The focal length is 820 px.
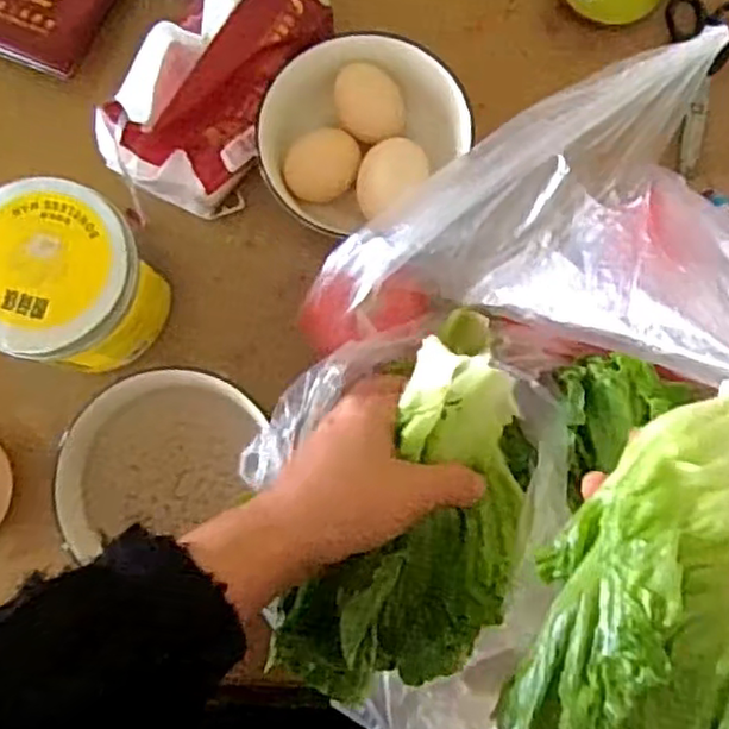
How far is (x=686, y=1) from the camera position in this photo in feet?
1.787

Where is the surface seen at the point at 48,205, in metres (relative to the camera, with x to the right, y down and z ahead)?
(-0.167, -0.084, 0.428)

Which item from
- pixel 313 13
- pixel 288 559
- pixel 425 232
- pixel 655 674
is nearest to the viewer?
pixel 655 674

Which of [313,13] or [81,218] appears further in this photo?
[313,13]

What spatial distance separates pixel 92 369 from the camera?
48.8 cm

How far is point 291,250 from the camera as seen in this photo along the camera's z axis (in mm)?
542

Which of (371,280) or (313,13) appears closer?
(371,280)

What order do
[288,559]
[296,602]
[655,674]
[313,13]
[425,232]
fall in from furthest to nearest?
[313,13] → [425,232] → [296,602] → [288,559] → [655,674]

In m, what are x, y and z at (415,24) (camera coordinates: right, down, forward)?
(0.036, -0.239, 0.559)

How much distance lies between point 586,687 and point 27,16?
0.511m

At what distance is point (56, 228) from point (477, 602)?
287 mm

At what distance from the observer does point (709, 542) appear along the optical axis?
295 mm

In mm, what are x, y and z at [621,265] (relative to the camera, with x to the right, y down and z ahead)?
(124, -48, 393)

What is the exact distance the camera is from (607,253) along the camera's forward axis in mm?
400

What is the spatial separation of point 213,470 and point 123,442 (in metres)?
0.053

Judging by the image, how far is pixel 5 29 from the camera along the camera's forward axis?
0.527 m

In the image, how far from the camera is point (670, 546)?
11.44 inches

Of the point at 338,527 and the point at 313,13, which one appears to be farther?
the point at 313,13

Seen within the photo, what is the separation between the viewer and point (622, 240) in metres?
0.397

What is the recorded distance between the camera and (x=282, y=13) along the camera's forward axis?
480 millimetres

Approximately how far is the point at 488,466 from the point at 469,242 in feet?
0.376

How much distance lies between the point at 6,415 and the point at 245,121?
0.236m
